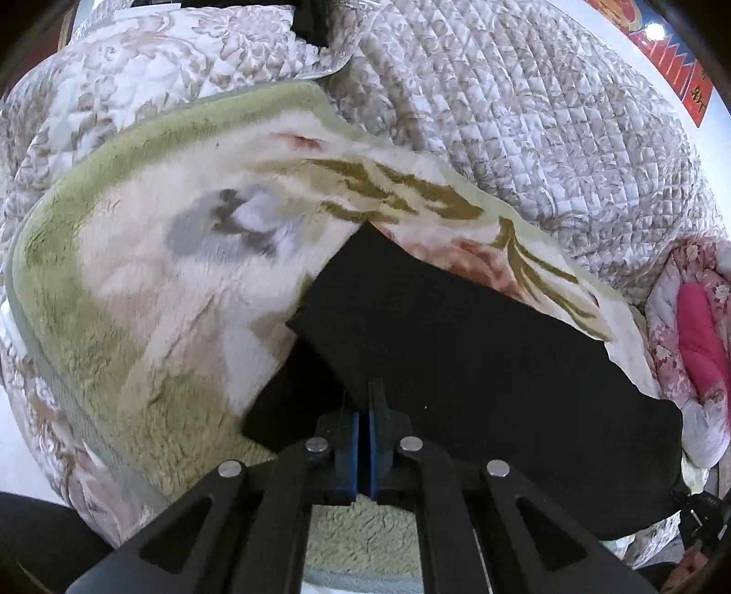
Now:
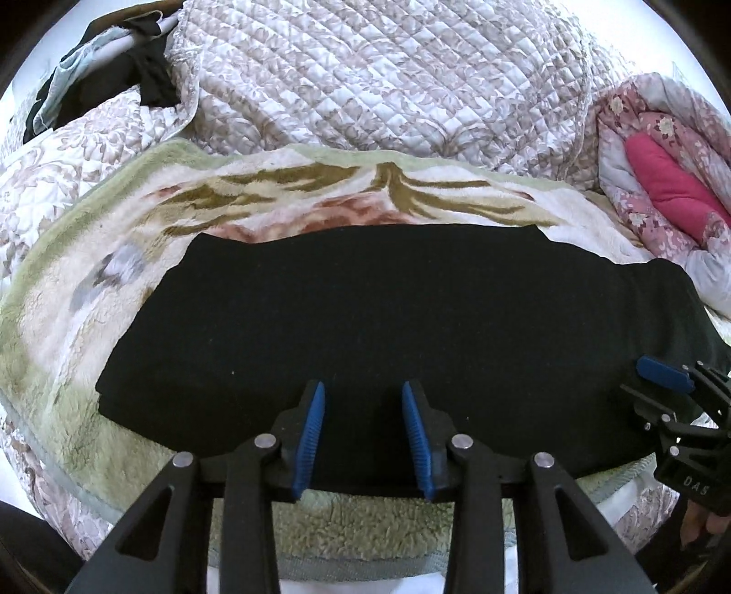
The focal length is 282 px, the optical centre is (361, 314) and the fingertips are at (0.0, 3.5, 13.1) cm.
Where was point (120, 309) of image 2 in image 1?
[277, 295]
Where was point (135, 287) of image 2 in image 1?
[292, 268]
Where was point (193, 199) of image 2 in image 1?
[347, 175]
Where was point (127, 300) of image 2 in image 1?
[284, 285]
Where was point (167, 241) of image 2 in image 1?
[328, 220]
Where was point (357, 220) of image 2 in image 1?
[495, 284]
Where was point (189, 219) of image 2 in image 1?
[345, 200]
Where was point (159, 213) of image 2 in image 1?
[309, 173]
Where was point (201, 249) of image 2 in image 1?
[382, 253]
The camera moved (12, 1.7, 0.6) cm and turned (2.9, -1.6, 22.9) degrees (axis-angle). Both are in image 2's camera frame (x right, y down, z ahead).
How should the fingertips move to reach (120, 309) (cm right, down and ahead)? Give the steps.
In image 1: (277, 295)
Lens distortion: too large to triangulate
Estimated depth ≈ 13.7 cm
Right of the camera ≈ -16.1 cm
Down from the camera ≈ -0.4 cm
From the fingertips = (right, down, depth) - fingertips = (-16.1, -0.4, 13.7) - (0.0, 3.5, 13.1) = (-16.1, -3.9, 0.6) cm
Between the fingers? no
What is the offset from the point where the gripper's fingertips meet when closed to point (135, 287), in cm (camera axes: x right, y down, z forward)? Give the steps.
In image 1: (292, 268)
Lens distortion: too large to triangulate
Estimated depth ≈ 15.2 cm
Right of the camera ≈ -16.1 cm
Down from the camera ≈ -2.0 cm
From the fingertips = (right, down, depth) - fingertips = (-16.1, -2.0, 15.2) - (0.0, 3.5, 13.1) = (-16.1, -5.5, 2.1) cm
Between the fingers? no
